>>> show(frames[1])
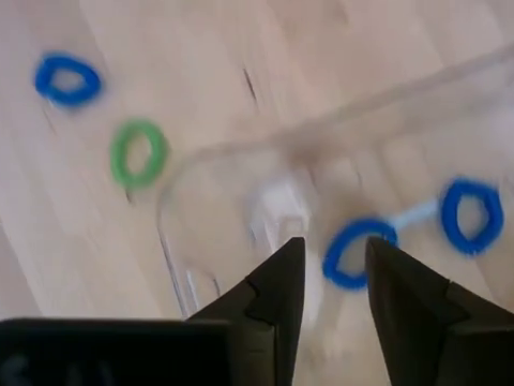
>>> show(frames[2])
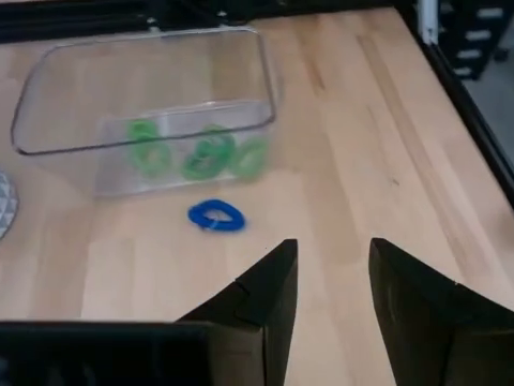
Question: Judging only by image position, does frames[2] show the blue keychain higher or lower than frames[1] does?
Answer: lower

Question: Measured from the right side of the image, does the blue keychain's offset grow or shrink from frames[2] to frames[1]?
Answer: grow

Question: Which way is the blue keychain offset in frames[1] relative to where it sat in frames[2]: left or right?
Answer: left

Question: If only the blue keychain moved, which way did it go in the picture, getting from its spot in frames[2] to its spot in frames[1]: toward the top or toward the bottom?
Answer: toward the top

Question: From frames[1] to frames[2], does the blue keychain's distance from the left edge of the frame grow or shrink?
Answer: grow

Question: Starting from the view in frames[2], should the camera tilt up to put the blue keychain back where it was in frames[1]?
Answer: no

